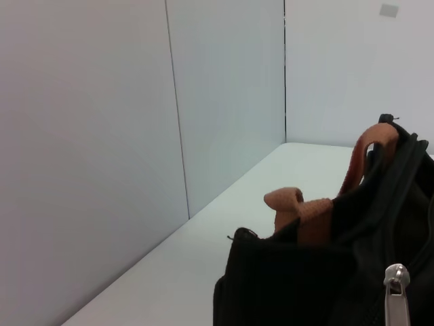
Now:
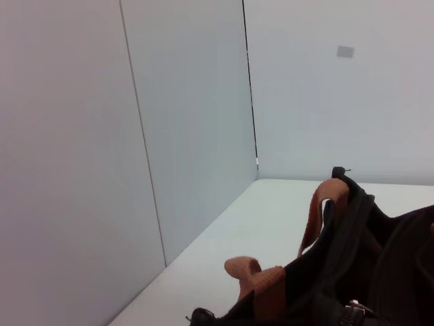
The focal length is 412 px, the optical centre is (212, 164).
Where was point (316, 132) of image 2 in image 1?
[350, 95]
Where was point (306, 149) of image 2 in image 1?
[338, 114]
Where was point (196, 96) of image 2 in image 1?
[229, 48]
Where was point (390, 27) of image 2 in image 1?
out of view
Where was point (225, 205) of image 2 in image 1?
[250, 165]
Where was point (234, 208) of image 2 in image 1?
[260, 168]
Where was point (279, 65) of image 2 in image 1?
[317, 23]
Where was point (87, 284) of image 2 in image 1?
[113, 225]
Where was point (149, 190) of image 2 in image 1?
[177, 140]
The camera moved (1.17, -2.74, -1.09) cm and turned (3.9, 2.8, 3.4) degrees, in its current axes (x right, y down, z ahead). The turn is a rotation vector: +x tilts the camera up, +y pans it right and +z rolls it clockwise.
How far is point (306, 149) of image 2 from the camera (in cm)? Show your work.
In image 1: (338, 114)
Lens distortion: small
Corrected for the turn = (338, 114) rotated by (-3.9, -2.8, -3.4) degrees = (313, 136)
Parallax in y = 136 - 149 = -13 px
Pixels from centre = 136 - 164 = -28 px
Depth = (focal length · move down - pixels from centre · move ahead) / parallax = (412 · (-2.74) - (-28) · (-1.09)) / (-13) = (-1128.88 - 30.52) / (-13) = -1159.4 / (-13) = 89.2 cm
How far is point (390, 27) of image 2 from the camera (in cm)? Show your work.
In image 1: out of view, so can't triangulate
Depth ≈ 76.4 cm
